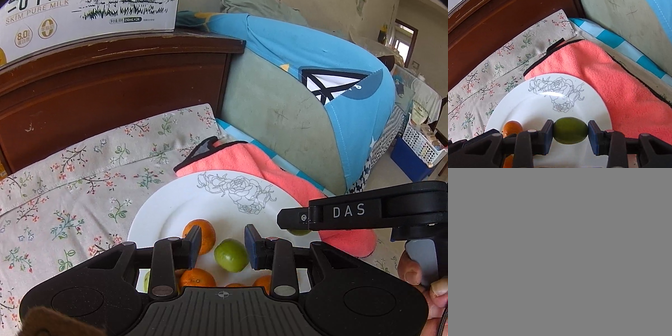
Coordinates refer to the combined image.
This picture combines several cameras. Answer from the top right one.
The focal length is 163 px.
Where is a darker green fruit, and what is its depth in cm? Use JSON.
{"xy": [569, 131], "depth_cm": 13.2}
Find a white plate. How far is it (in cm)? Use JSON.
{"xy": [495, 111], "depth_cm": 26.1}
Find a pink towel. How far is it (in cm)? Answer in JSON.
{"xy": [626, 96], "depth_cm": 19.3}
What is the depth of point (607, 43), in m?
0.308
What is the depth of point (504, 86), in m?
0.321
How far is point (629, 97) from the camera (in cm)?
19.0
